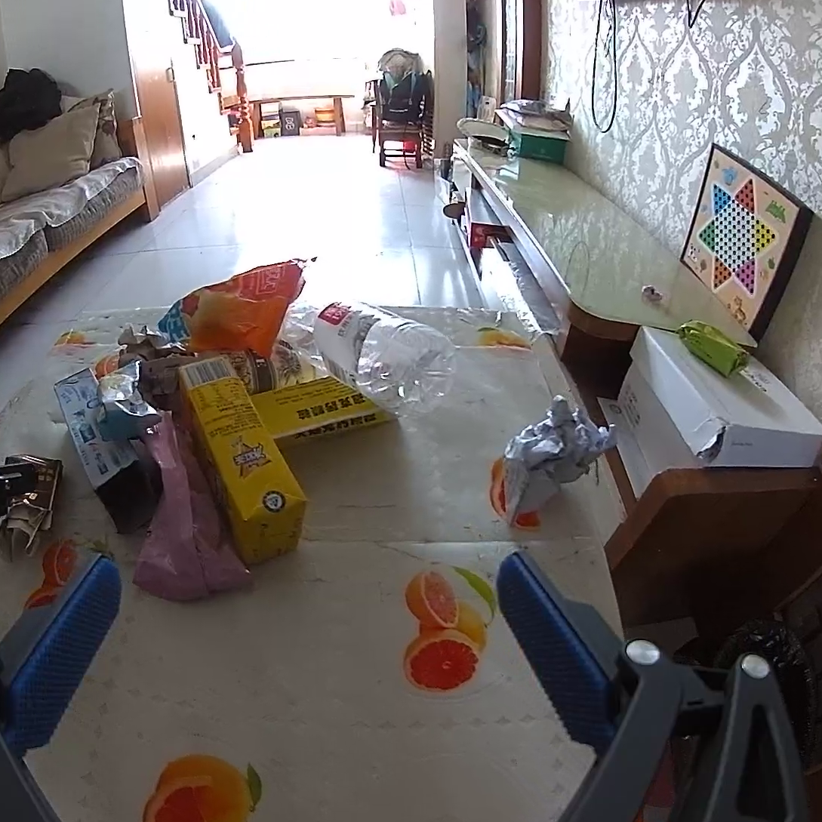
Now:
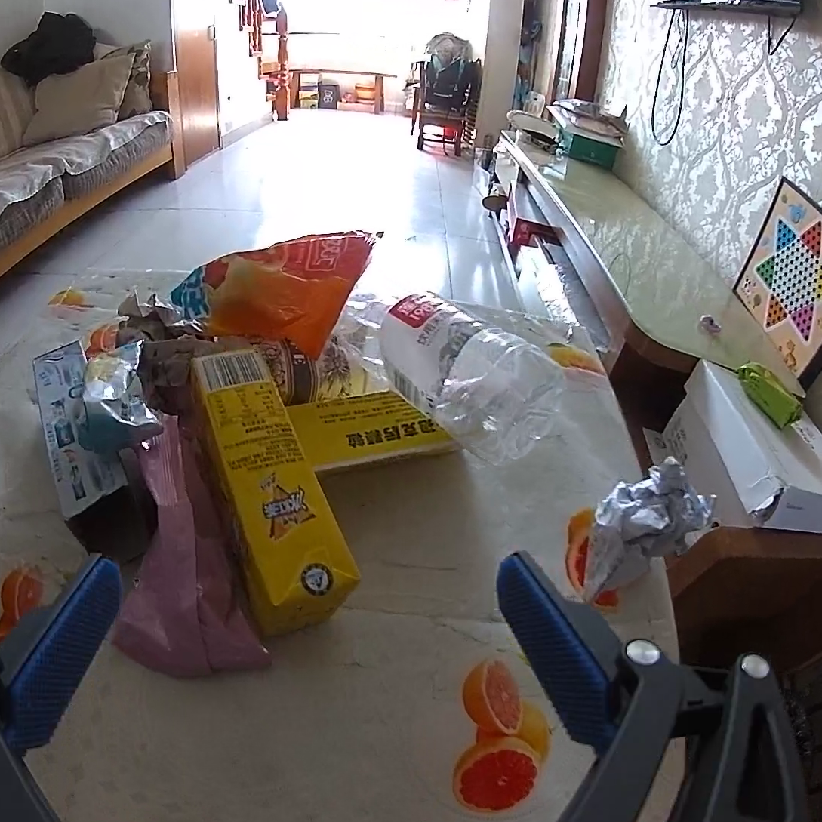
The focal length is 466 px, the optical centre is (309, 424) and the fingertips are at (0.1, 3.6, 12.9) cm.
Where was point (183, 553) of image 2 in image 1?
[181, 501]
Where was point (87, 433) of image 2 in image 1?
[106, 427]
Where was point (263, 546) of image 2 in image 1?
[235, 484]
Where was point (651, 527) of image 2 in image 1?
[548, 453]
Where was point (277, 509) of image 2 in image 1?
[244, 458]
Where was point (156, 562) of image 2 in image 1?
[163, 512]
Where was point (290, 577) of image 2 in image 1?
[255, 501]
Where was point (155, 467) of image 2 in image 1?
[158, 445]
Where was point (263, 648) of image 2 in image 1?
[245, 569]
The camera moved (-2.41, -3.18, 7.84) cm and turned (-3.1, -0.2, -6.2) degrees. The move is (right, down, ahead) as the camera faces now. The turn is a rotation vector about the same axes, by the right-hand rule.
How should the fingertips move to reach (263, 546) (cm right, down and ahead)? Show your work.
Match in image 1: (235, 484)
Lens distortion: small
Without the rotation = (235, 484) rotated by (3.1, 0.2, 6.2) degrees = (232, 450)
Disparity in y = 450 - 546 = -96 px
Pixels from centre = 450 - 424 = 26 px
Depth = (focal length × move down - pixels from centre × move ahead) / disparity = (466 × (-3.18) - 26 × 7.84) / (-96) = (-1481.88 - 203.84) / (-96) = -1685.72 / (-96) = 17.6 cm
Right of the camera = (x - centre x) × depth / focal length = (263 - 309) × 17.6 / 466 = -1.7 cm
Down from the camera = (y - centre y) × depth / focal length = (546 - 424) × 17.6 / 466 = 4.6 cm
From the fingertips = (right, down, depth) - fingertips = (-1.7, 4.6, 17.6) - (0.1, 3.6, 12.9) = (-1.8, 1.0, 4.7) cm
Would closing now pinch that exact spot? no
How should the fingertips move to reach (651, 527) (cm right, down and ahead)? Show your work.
Match in image 1: (548, 453)
Lens distortion: too large to triangulate
Depth ≈ 18.2 cm
Right of the camera ≈ 17.0 cm
Down from the camera ≈ 5.1 cm
From the fingertips = (right, down, depth) - fingertips = (17.0, 5.1, 18.2) - (0.1, 3.6, 12.9) = (16.9, 1.5, 5.3) cm
Would closing now pinch that exact spot? no
